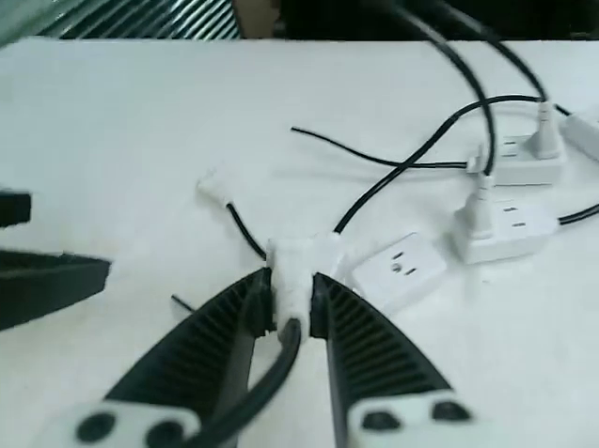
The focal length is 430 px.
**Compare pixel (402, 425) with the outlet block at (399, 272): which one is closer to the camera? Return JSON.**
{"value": "pixel (402, 425)"}

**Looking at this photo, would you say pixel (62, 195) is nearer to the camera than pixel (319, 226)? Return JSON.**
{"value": false}

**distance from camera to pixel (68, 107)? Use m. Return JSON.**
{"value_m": 0.495}

